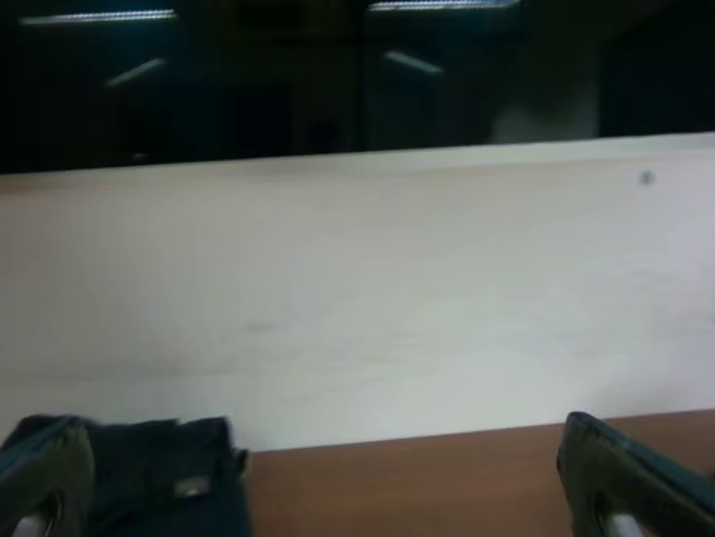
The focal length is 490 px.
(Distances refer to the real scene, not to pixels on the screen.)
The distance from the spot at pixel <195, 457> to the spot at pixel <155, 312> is 22 centimeters.
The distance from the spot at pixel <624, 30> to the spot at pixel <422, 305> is 46 centimeters.
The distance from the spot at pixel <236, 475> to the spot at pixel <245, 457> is 8 centimeters.
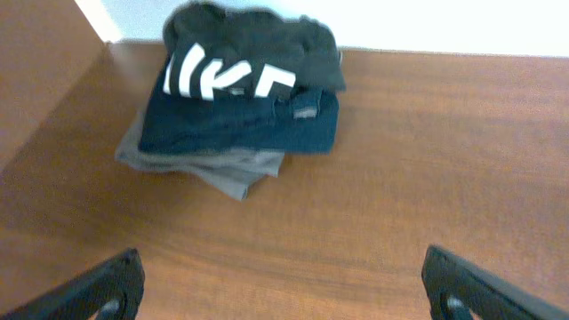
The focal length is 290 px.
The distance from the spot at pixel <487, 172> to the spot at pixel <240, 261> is 33 centimeters.
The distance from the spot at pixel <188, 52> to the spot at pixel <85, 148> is 26 centimeters.
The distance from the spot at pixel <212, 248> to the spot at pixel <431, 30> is 48 centimeters.
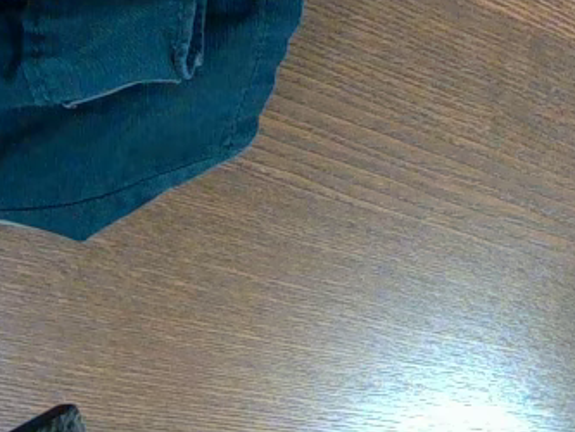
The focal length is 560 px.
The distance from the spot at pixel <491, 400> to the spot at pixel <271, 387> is 12 centimeters.
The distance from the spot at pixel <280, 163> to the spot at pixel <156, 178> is 7 centimeters.
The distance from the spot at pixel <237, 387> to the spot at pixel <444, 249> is 12 centimeters.
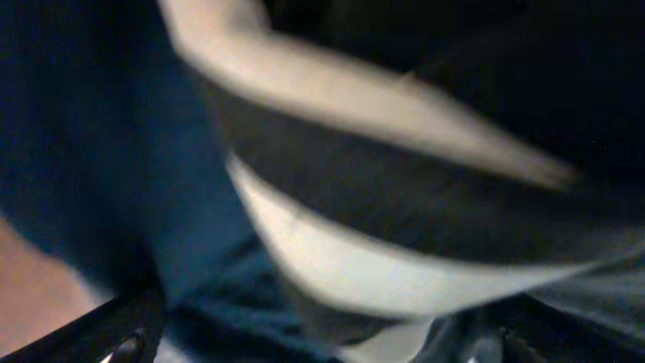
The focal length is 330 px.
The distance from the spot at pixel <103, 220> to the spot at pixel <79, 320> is 2 centimeters.
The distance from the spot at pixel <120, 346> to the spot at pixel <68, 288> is 10 centimeters.
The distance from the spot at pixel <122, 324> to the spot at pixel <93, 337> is 1 centimeter.
